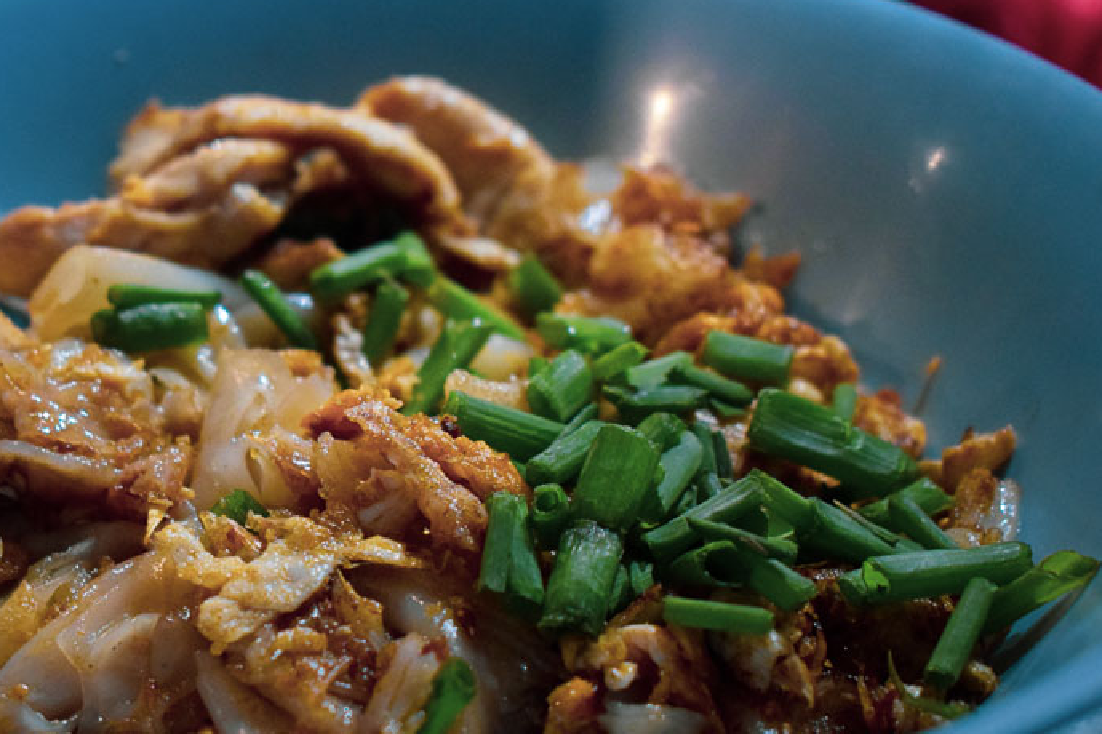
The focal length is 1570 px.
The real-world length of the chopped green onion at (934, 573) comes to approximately 20 millimetres.
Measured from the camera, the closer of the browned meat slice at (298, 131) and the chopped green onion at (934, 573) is the chopped green onion.
